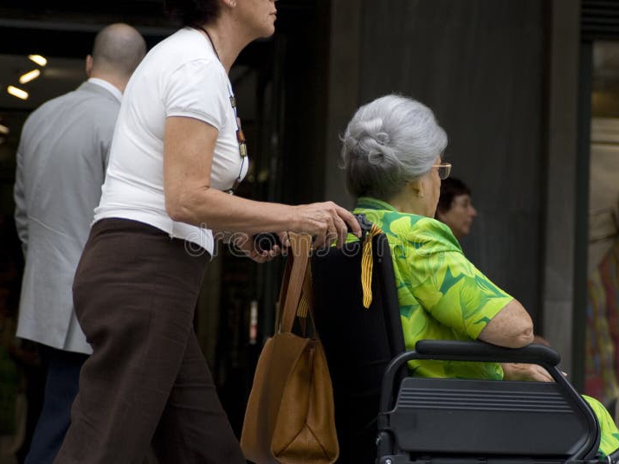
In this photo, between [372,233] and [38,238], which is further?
[38,238]

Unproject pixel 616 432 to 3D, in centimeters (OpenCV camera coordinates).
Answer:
(86, 56, 706)

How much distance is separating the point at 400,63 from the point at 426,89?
0.77ft

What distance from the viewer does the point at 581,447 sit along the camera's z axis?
6393 millimetres

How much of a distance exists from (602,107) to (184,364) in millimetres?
10204

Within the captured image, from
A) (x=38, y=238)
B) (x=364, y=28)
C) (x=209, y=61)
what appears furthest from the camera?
(x=364, y=28)

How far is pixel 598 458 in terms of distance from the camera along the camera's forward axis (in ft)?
21.3

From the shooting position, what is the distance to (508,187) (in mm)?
15896

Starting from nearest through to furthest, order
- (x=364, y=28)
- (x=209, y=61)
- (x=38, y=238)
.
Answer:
(x=209, y=61), (x=38, y=238), (x=364, y=28)

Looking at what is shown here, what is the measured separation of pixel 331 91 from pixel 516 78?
55.8 inches

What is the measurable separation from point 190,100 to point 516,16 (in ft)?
33.3

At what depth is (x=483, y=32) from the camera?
15.9 metres

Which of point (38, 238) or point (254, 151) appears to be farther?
point (254, 151)

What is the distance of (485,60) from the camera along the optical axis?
15927mm

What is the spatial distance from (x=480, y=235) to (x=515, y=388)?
9389 millimetres

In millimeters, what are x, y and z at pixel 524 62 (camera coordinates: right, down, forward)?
(1359, -1071, 15974)

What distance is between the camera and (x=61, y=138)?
31.1ft

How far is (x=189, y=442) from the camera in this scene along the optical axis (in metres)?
6.44

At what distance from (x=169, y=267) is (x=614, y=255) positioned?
1056 centimetres

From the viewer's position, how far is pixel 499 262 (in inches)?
624

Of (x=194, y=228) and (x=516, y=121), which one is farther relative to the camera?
(x=516, y=121)

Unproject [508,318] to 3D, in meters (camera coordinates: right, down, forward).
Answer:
(0.50, 0.22, 6.35)

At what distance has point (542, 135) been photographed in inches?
627
